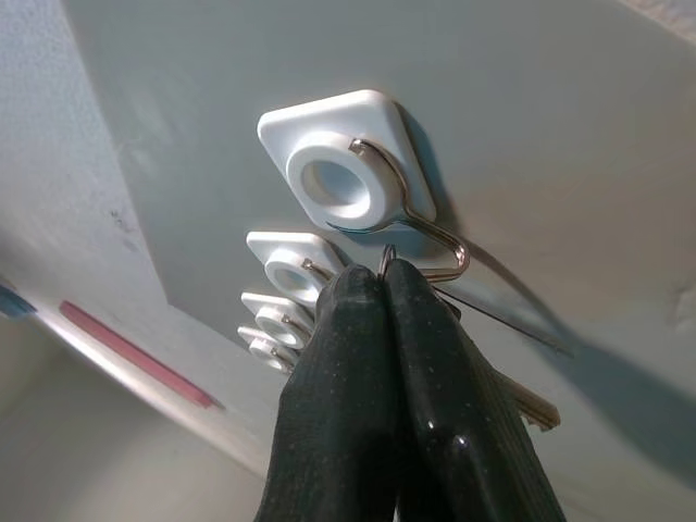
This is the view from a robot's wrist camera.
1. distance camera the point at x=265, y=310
250 mm
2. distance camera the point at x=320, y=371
64 mm
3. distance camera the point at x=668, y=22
69 mm
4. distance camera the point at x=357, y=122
109 mm
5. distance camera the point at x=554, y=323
132 mm
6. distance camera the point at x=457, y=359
65 mm
